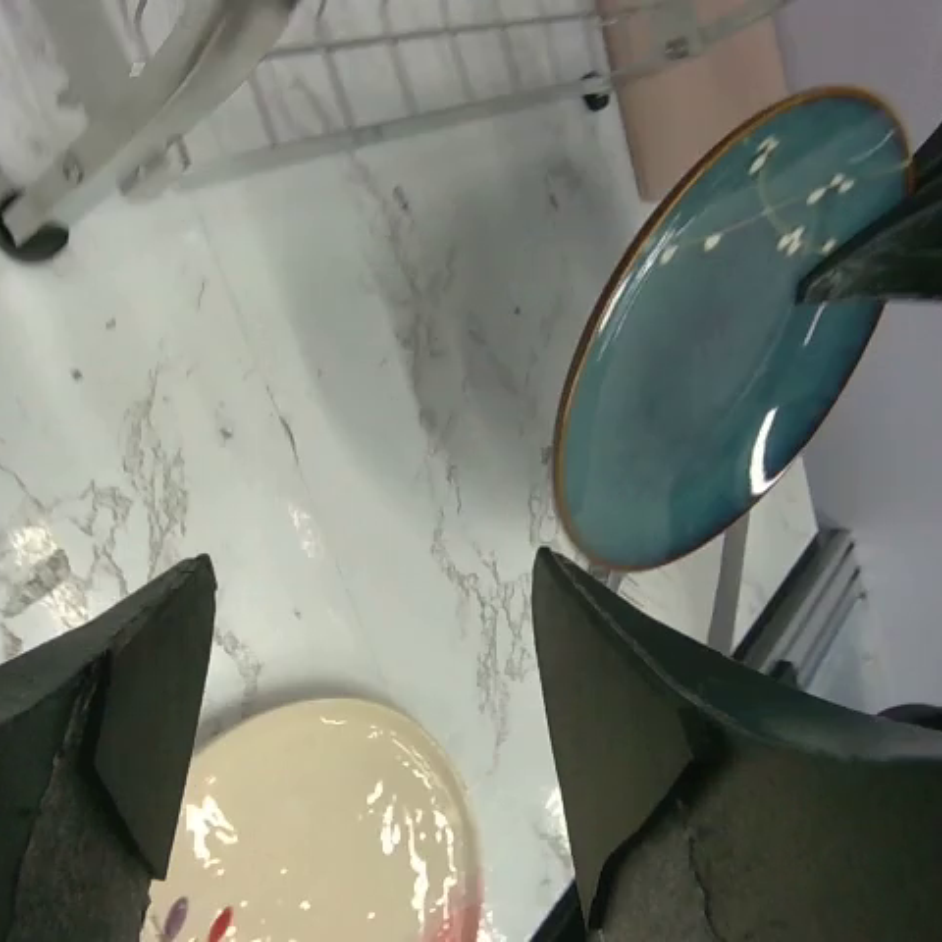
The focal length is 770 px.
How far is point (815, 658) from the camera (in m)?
0.686
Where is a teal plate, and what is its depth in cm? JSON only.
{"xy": [705, 377], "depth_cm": 33.3}
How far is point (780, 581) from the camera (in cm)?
65.0
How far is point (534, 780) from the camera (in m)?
0.420
